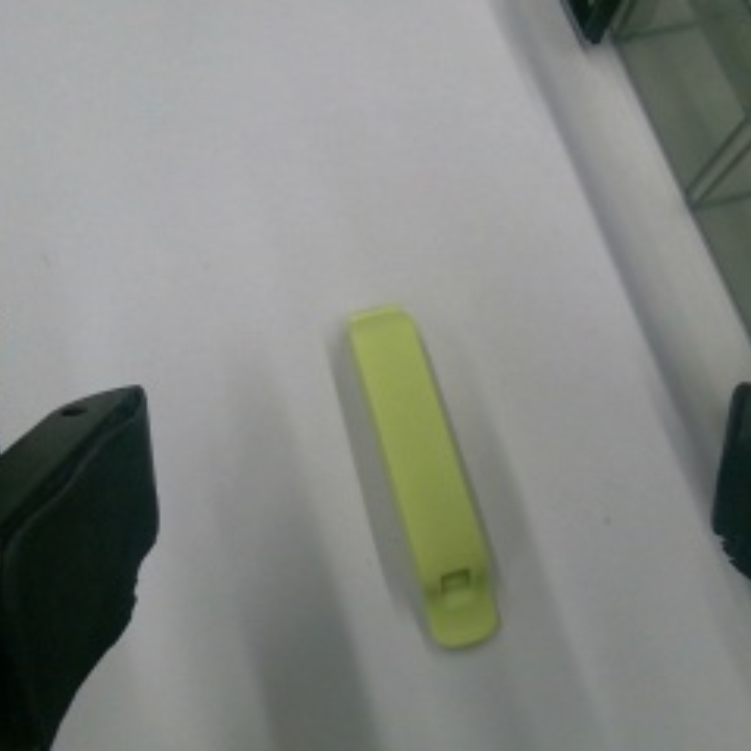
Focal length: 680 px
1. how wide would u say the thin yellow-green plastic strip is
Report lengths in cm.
1.3
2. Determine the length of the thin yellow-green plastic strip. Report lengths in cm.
6.8
